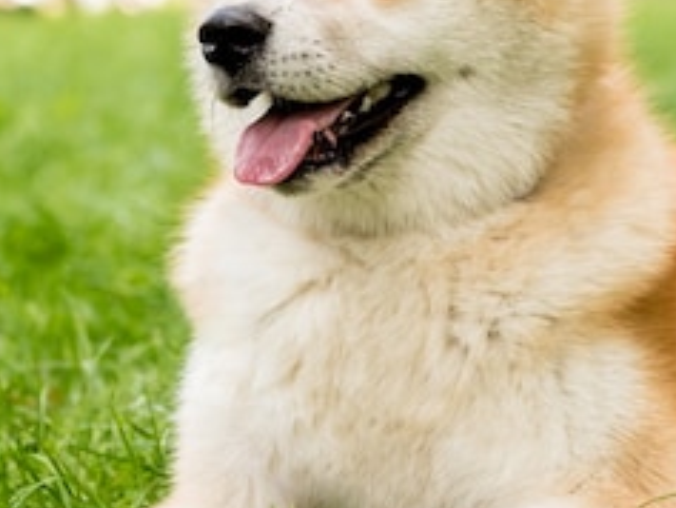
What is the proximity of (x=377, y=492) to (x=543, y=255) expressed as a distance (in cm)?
51

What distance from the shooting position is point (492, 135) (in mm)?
2803

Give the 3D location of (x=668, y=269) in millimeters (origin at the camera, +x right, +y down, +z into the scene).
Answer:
(620, 29, 2825)

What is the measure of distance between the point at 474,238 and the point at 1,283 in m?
2.19

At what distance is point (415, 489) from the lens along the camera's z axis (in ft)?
8.69

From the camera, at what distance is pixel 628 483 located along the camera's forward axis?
2584mm

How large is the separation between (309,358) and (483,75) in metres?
0.62

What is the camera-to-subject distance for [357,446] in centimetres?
265

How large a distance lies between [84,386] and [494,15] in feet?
5.10

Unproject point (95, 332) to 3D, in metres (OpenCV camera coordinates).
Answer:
(-0.67, 0.21, 4.24)

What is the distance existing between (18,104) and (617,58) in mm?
6199

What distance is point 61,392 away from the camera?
381cm

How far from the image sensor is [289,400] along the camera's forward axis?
2706mm

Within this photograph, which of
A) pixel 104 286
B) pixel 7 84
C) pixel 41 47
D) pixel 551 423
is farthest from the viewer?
pixel 41 47

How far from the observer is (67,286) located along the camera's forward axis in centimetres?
462

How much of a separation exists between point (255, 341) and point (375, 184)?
36 centimetres

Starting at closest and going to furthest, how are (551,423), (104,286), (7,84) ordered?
1. (551,423)
2. (104,286)
3. (7,84)

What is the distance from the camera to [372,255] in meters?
2.80

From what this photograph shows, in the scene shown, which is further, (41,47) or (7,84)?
(41,47)

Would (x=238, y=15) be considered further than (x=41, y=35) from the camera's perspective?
No

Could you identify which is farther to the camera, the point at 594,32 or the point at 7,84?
the point at 7,84

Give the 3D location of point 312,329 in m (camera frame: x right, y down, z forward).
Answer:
(-0.04, 0.13, 2.73)

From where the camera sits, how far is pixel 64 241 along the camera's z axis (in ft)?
16.8
